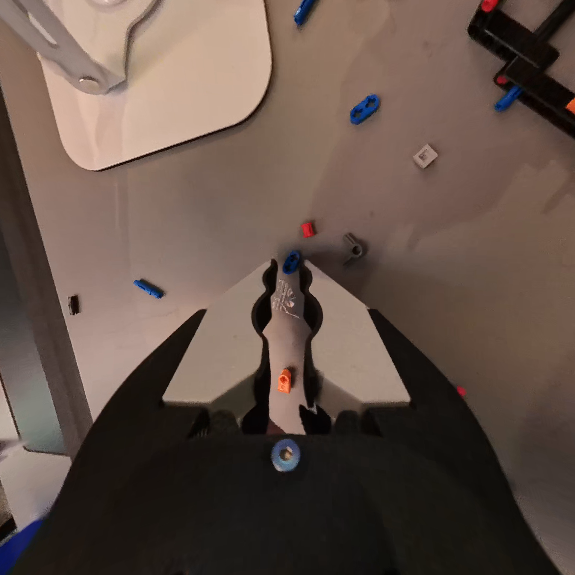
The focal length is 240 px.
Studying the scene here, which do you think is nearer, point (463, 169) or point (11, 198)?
point (463, 169)

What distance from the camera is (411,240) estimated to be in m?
0.14

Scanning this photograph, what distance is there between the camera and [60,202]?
0.648 ft

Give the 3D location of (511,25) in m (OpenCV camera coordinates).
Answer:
(0.096, -0.113, 0.104)

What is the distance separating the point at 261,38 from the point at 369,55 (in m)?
0.06

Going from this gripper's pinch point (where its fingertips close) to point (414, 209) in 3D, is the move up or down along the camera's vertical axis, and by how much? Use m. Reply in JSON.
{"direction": "up", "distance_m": 0.028}

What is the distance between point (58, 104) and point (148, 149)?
0.09 meters

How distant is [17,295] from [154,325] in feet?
0.51

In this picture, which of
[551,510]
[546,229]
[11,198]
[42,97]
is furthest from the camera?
[11,198]

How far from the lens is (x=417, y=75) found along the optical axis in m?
0.12

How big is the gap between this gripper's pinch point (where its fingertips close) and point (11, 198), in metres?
0.26

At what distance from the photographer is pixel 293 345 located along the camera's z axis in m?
0.17

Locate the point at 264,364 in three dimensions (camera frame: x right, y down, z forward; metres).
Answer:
(-0.007, 0.023, 0.073)

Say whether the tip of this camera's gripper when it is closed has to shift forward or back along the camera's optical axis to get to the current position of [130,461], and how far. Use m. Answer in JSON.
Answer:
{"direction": "back", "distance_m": 0.100}

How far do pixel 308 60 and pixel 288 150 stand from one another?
0.05 metres

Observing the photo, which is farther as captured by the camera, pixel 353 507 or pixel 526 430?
pixel 526 430

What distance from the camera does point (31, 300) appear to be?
0.742 feet

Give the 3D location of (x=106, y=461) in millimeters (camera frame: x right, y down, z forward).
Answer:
(-39, 37, 52)

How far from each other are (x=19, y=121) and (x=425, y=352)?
1.142ft

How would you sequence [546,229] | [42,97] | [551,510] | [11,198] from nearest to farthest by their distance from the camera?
[546,229] → [551,510] → [42,97] → [11,198]

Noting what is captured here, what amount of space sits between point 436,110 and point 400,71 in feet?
0.09

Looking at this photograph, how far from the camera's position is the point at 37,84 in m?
0.18

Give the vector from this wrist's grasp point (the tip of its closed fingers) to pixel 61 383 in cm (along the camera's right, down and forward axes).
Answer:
(-21.9, 10.9, 8.3)

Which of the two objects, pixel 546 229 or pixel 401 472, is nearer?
pixel 401 472

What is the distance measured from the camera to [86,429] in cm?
23.6

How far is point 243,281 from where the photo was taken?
11.2cm

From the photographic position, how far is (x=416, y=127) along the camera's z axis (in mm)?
126
